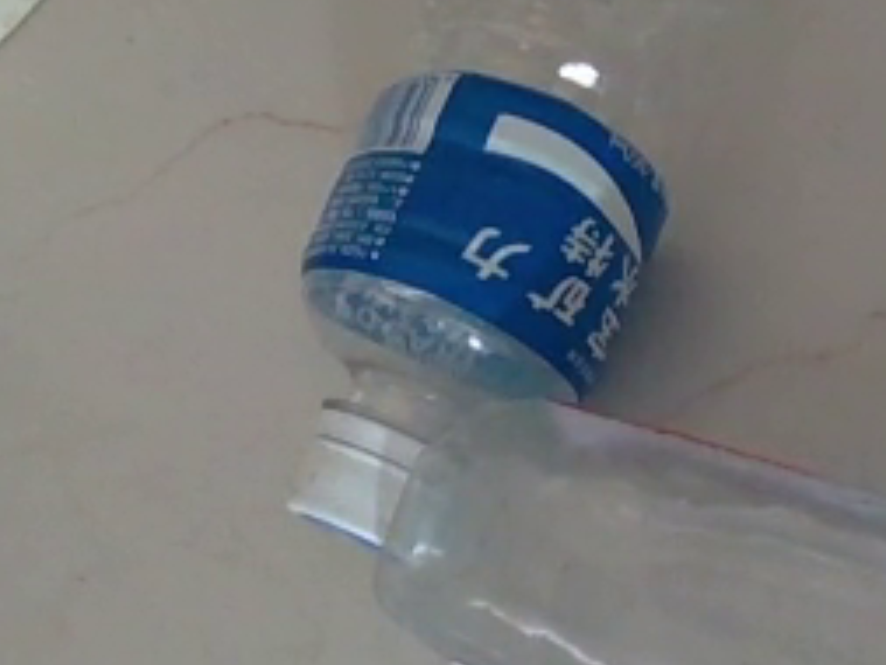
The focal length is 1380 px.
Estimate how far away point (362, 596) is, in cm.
29.9
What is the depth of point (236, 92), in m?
0.381
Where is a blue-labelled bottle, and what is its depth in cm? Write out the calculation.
Position in the image: (506, 197)
Edges: (376, 106), (664, 234)
Size in pixels = √((664 - 376)² + (234 - 106)²) = 315 px
True size ≈ 6.2 cm
Distance from the camera = focal length × true size / size in pixels = 1380 × 6.2 / 315 = 27.2 cm
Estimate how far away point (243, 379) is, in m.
0.340
